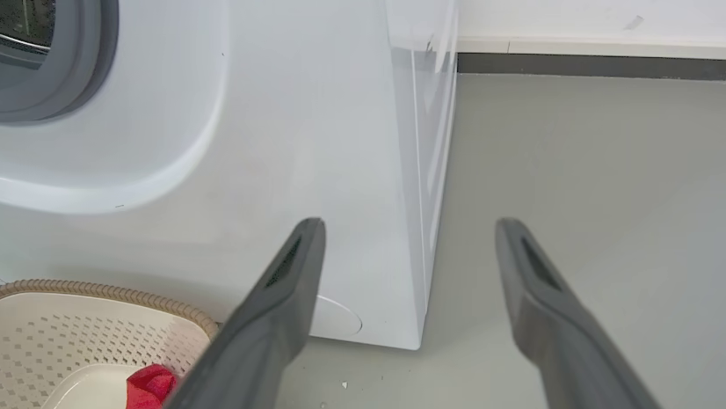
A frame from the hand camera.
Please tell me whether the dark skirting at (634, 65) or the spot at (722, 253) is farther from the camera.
the dark skirting at (634, 65)
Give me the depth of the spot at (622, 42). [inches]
approximately 28.2 inches
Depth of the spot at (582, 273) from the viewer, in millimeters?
approximately 524 millimeters
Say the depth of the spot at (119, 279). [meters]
approximately 0.476 meters
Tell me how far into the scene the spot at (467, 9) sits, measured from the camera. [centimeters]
approximately 76.5 centimeters
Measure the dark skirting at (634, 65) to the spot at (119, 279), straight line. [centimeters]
approximately 87.3 centimeters
